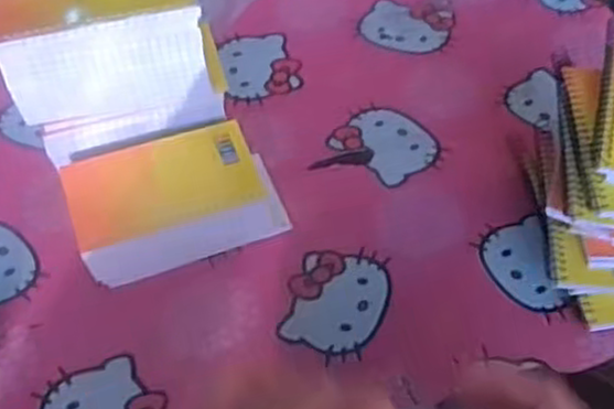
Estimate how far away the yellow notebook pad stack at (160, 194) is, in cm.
58.6
